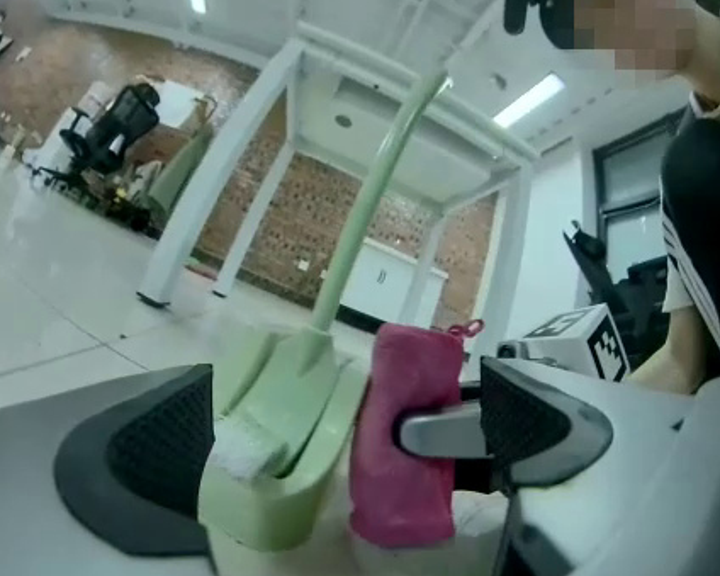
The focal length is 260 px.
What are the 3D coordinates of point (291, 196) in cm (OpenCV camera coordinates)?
(-73.1, -95.8, 252.5)

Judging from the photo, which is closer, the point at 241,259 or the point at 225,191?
the point at 241,259

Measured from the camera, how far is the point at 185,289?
678 millimetres

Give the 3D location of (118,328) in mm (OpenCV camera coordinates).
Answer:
(-310, 68, 261)

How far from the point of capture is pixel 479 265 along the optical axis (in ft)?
10.466

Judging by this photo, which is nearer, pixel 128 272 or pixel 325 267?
pixel 128 272

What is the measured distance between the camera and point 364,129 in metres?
0.640

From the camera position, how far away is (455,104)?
55.4 centimetres

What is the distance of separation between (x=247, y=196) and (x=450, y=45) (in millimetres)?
2665

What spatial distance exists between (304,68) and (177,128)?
7.202 feet

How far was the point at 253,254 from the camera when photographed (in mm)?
2427

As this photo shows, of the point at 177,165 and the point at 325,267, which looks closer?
the point at 177,165

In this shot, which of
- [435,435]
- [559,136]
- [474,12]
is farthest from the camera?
[559,136]

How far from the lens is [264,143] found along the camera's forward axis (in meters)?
2.422

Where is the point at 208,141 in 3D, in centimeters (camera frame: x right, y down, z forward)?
(-149.3, -137.3, 198.6)

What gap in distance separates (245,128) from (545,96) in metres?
2.649

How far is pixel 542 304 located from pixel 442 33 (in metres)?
2.858

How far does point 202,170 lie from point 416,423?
529 mm

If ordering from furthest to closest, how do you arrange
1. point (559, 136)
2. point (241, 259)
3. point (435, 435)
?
point (559, 136), point (241, 259), point (435, 435)

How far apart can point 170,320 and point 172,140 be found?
295.7 centimetres

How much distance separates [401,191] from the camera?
1.067 meters

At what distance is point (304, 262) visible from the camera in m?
2.577

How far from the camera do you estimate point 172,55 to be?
6.529 ft
